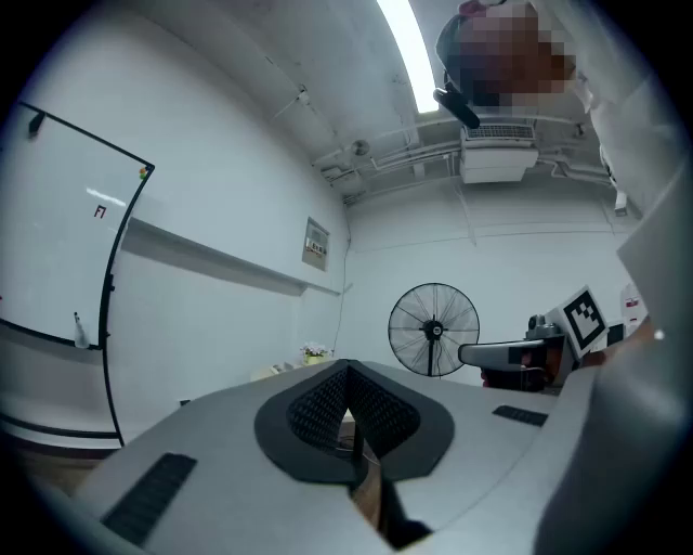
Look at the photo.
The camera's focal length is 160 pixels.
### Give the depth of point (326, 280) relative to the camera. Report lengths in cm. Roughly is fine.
It's roughly 200 centimetres from the lens.

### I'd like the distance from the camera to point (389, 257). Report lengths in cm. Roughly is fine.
Estimated at 222 centimetres.

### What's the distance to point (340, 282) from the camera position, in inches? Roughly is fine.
Roughly 91 inches.

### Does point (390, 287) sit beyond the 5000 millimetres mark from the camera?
No.

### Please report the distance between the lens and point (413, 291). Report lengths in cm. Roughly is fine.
The depth is 136 centimetres.

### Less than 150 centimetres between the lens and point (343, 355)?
No.

